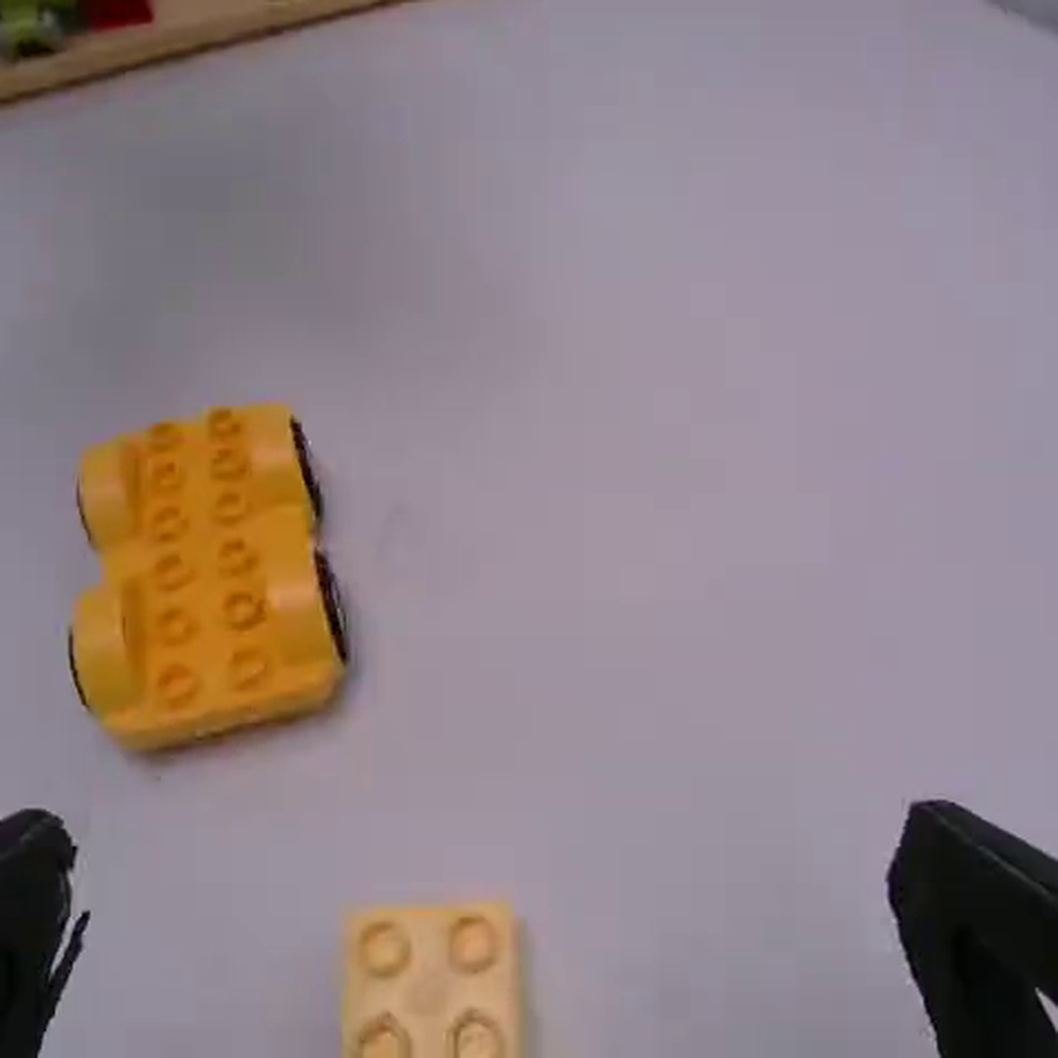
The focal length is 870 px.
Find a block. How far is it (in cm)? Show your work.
Pixel: (430, 984)
Endpoints: (342, 979), (525, 979)
Span in the image = 525 - 342 = 183 px
Physical span ≈ 3.3 cm
Distance from the camera = focal length × physical span / span in the image = 870 × 3.3 / 183 = 15.7 cm
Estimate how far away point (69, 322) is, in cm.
30.8
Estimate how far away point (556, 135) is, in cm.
36.5
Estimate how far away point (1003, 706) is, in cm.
19.7
